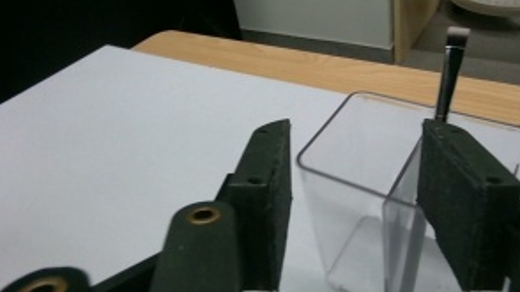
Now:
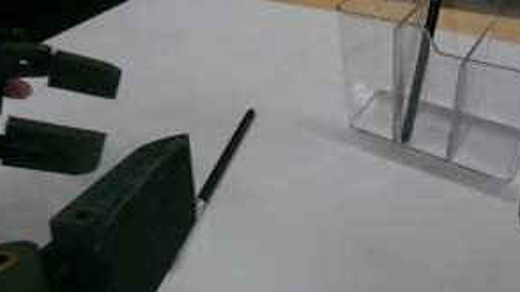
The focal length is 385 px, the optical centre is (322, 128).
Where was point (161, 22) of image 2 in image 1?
[97, 102]
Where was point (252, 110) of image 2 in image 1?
hidden
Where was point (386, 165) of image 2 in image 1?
out of view
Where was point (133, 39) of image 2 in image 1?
[59, 129]
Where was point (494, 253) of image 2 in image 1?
out of view
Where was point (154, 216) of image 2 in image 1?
on the gripper
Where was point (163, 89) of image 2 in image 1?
[85, 212]
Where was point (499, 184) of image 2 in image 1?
out of view
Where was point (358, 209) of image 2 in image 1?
out of view
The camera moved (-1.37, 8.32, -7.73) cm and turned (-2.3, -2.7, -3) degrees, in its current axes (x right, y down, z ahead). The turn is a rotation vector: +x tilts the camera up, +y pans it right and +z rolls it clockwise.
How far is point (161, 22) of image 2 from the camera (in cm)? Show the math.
Same point in image 1: (97, 102)
Lens distortion: small
With the camera's turn undone = (97, 102) rotated by (2.3, 2.7, 3) degrees = (122, 76)
Parallax in y = 76 − 22 = 54 px
Pixels from centre = 76 − 128 = -52 px
Depth = (focal length × move down − pixels from centre × move ahead) / parallax = (385 × 8.32 − (-52) × (-7.73)) / 54 = (3203.2 − 401.96) / 54 = 2801.24 / 54 = 51.9 cm
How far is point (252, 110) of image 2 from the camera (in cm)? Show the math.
Same point in image 1: hidden, so can't triangulate
Estimated depth ≈ 33.2 cm
